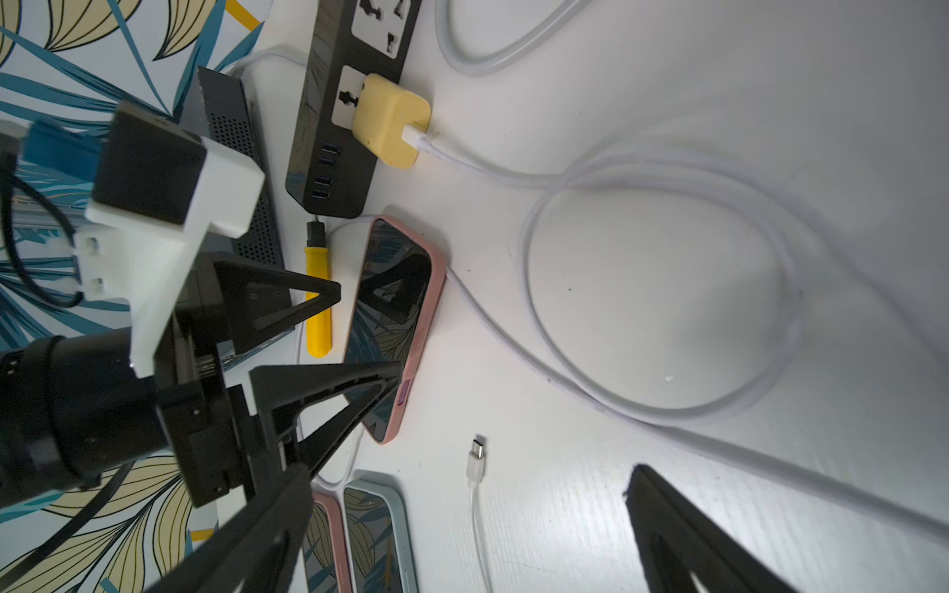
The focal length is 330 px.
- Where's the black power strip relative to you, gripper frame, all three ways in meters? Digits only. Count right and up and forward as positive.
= (-0.068, 0.132, 0.192)
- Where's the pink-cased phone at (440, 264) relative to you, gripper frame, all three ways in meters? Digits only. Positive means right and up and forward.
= (-0.019, 0.011, 0.126)
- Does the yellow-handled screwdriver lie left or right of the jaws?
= left
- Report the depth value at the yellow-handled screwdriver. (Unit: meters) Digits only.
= 0.297
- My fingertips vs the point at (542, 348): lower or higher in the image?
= lower
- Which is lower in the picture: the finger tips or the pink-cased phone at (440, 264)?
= the finger tips
